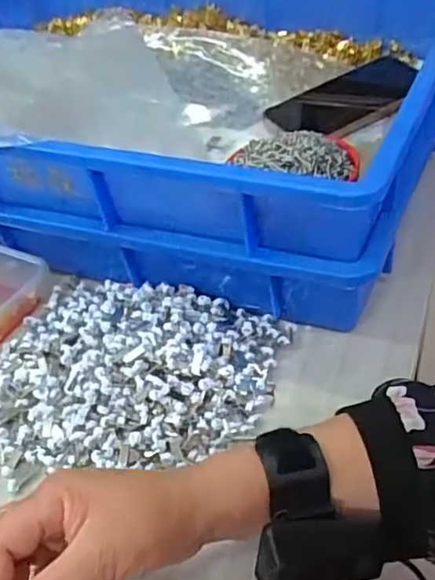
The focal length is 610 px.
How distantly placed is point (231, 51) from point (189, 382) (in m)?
0.384

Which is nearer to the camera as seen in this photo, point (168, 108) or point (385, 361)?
point (385, 361)

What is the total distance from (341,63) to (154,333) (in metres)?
0.356

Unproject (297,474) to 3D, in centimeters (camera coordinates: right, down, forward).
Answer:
(4.4, 10.1, 31.8)

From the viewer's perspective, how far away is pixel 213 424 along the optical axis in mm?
422

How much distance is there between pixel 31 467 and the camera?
43.0 centimetres

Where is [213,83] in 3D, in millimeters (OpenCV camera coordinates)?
(0, -201, 656)

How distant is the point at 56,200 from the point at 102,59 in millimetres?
182

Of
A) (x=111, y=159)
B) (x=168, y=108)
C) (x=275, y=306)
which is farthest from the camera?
(x=168, y=108)

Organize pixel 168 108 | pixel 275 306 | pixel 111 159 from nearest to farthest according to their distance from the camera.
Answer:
pixel 111 159
pixel 275 306
pixel 168 108

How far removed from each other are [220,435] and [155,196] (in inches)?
7.12

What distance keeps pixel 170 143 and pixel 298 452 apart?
352mm

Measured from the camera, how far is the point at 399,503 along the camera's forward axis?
0.317 m

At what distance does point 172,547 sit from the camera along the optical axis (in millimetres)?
287

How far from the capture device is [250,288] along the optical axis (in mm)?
514

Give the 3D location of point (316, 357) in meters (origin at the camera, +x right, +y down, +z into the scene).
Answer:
(0.079, 0.055, 0.470)

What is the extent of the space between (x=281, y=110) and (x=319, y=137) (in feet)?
0.436

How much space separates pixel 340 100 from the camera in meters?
0.600

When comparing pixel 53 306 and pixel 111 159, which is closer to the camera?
pixel 111 159

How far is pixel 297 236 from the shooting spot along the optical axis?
0.434 m

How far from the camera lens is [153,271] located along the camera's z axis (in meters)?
0.544

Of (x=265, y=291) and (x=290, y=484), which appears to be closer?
(x=290, y=484)

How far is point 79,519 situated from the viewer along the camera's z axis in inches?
11.27
